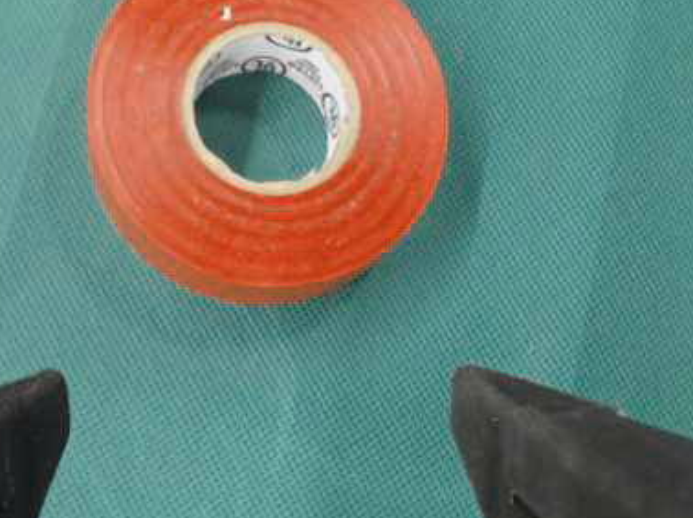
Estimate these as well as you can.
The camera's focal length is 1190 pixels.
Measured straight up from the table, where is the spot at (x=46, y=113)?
0.0cm
